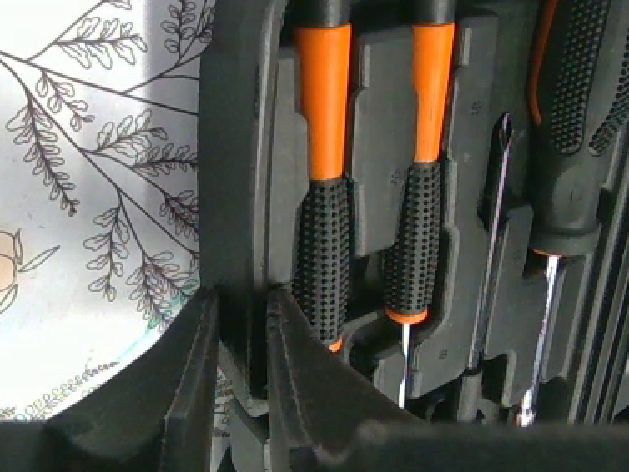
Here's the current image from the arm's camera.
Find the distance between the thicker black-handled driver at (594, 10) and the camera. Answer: That's 164 millimeters.
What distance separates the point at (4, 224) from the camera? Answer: About 124 millimeters from the camera.
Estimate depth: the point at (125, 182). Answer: About 137 millimeters.
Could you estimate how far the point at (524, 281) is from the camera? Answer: The camera is 203 millimeters from the point at (524, 281).
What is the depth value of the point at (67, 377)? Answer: That's 146 millimeters.
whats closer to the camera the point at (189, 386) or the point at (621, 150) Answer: The point at (189, 386) is the nearer one.
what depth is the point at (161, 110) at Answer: About 136 millimeters from the camera.
